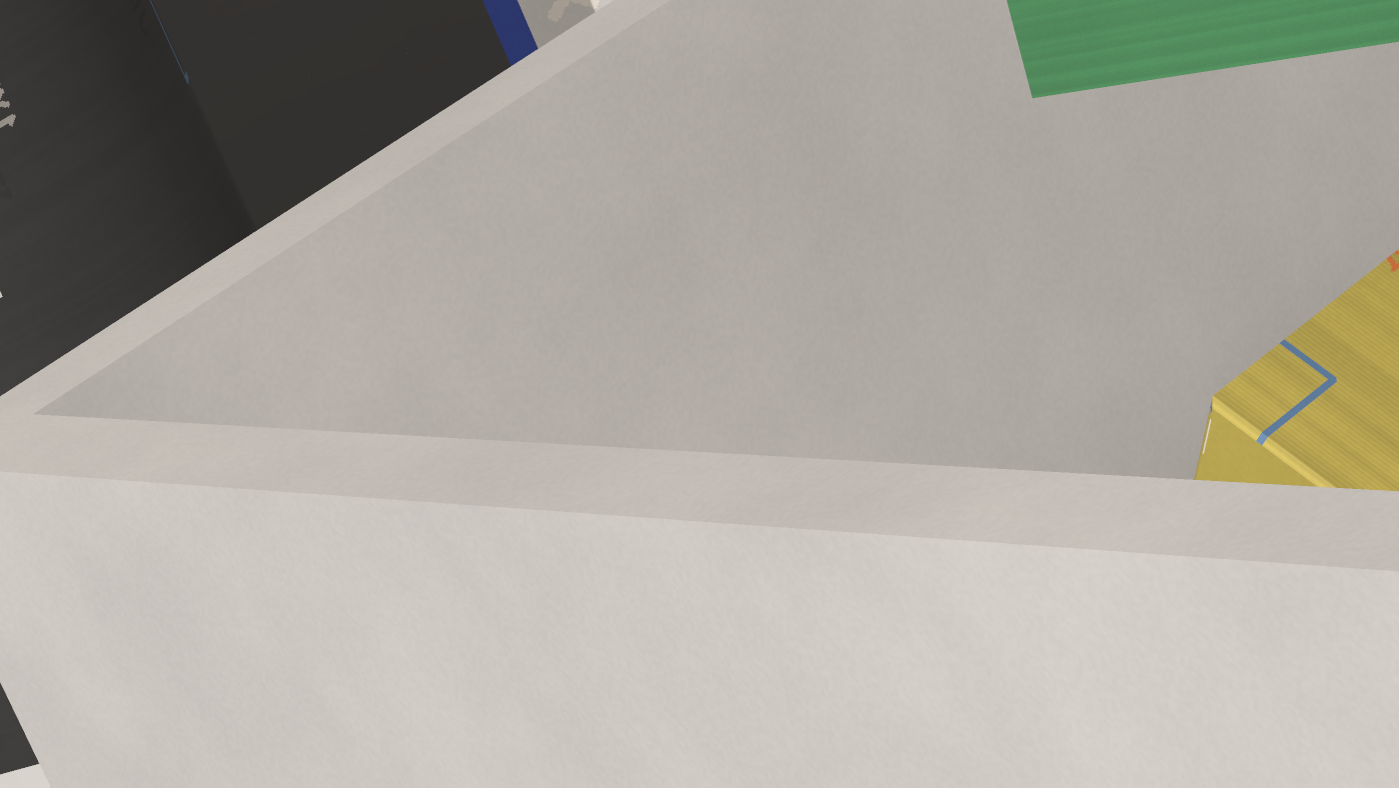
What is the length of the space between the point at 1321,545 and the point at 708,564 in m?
0.09

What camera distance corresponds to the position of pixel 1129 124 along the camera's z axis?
33.70 inches

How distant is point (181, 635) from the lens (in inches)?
28.26

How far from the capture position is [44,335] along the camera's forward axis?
856 mm

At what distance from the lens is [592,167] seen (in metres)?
0.80

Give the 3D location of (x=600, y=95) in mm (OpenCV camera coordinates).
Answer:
(-13, -40, 799)

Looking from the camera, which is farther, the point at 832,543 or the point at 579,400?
the point at 579,400

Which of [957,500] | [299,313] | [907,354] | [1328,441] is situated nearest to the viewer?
[957,500]

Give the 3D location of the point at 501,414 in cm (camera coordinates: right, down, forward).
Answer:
(-2.6, 0.3, 79.0)

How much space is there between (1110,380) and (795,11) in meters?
0.08

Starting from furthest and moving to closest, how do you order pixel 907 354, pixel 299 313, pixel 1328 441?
pixel 907 354 → pixel 299 313 → pixel 1328 441

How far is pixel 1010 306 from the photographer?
33.20 inches

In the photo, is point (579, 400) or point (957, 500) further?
point (579, 400)

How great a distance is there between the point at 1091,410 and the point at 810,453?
5.1 cm

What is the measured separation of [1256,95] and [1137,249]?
3.2cm

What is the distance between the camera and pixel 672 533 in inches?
24.62

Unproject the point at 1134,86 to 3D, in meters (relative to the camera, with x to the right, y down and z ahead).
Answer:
(0.062, -0.044, 0.856)

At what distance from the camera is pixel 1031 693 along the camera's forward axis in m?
0.59

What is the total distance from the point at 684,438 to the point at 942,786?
20.1 cm

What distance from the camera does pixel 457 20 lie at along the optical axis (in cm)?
403.3

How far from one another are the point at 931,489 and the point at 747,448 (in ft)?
0.70

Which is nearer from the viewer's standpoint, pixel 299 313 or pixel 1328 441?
pixel 1328 441

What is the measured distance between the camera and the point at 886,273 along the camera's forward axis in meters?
0.83
